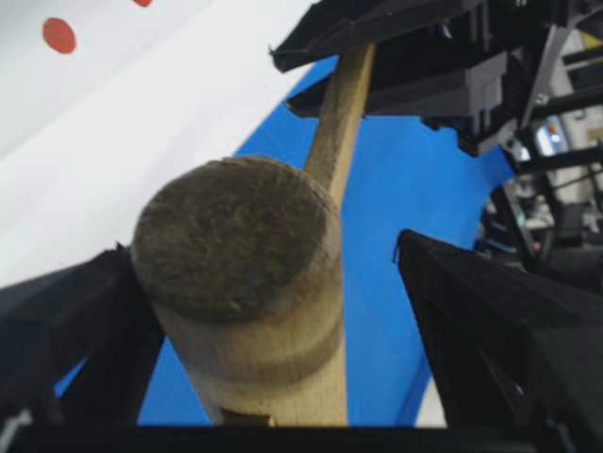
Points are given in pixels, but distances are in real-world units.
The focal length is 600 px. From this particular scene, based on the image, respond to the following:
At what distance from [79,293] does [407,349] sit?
1.513 ft

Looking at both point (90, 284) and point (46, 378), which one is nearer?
point (46, 378)

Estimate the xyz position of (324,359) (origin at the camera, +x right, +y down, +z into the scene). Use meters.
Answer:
(0.007, 0.028, 0.126)

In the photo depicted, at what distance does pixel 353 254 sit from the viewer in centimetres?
49.5

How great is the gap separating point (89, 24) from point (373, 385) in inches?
13.53

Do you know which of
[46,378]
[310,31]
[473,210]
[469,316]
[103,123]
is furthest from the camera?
[473,210]

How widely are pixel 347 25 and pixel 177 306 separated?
0.133 metres

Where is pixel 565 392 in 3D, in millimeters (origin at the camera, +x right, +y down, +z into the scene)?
(39, 24, 86)

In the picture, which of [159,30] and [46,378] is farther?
[159,30]

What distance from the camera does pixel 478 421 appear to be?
12.0 centimetres

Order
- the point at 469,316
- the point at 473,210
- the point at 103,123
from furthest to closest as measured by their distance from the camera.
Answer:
the point at 473,210 → the point at 103,123 → the point at 469,316

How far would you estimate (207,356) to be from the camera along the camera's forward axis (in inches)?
4.42

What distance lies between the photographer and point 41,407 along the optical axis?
0.299 feet

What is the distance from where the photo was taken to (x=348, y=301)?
0.481 m

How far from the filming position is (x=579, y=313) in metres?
0.097

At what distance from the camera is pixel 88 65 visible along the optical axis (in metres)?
0.301

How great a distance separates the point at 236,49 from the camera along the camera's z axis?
1.368 feet

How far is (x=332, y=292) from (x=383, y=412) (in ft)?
1.364

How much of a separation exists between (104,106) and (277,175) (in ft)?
0.787

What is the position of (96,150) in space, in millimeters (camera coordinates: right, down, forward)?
(-104, -39, 321)

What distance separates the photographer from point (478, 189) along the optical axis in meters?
0.700

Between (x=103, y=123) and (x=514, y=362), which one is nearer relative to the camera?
(x=514, y=362)

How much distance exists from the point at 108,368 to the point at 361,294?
1.241 ft
